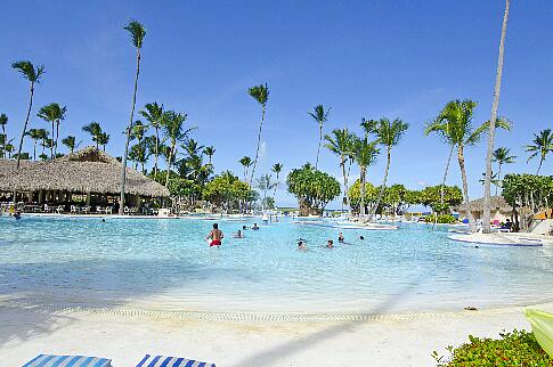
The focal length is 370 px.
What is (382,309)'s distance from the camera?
6.80 m

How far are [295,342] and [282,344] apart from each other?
0.66 feet

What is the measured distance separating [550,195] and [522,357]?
1420 inches

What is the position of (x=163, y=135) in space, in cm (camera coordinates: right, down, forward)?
(-1592, -684, 5165)

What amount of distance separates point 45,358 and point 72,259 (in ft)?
32.0

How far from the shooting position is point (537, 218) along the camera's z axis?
130 ft

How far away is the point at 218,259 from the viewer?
1300 centimetres

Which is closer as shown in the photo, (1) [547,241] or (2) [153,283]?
(2) [153,283]

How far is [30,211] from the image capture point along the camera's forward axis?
3306cm

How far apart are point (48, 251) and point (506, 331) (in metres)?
13.8

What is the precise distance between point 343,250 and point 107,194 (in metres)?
29.6

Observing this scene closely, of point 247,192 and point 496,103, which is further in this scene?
point 247,192

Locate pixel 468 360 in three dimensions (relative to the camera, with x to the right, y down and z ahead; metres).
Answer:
(1.22, 1.13, 2.39)

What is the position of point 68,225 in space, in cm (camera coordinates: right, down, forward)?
(-1415, 283, 2495)

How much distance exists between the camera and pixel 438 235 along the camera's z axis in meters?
28.7

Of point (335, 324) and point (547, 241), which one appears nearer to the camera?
point (335, 324)

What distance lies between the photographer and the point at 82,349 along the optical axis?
13.1 ft

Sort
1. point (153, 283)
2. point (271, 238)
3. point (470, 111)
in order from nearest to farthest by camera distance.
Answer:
point (153, 283) < point (271, 238) < point (470, 111)

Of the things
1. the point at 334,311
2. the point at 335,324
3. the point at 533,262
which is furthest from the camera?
the point at 533,262

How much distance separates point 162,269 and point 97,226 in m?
17.3

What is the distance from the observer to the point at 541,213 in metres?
41.0

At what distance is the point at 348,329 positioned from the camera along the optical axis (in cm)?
506

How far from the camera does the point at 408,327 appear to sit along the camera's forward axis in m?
5.10
